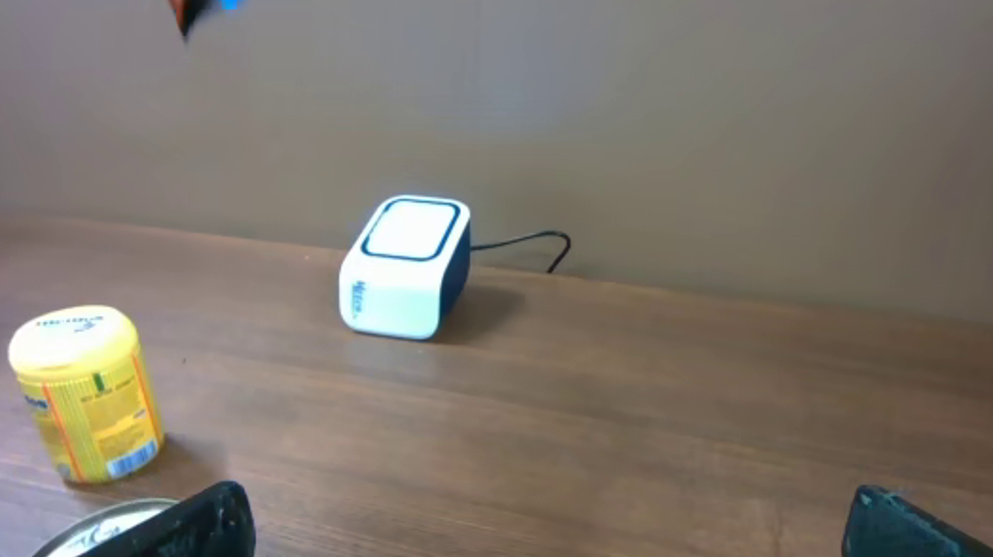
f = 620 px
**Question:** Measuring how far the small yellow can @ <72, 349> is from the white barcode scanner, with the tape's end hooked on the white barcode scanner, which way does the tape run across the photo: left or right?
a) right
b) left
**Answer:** b) left

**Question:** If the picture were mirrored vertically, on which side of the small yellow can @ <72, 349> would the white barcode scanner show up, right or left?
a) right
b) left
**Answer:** a) right

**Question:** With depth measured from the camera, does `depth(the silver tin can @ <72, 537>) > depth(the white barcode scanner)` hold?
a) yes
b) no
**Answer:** b) no

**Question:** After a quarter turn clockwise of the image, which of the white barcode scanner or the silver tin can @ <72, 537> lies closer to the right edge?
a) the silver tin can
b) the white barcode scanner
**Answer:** b) the white barcode scanner

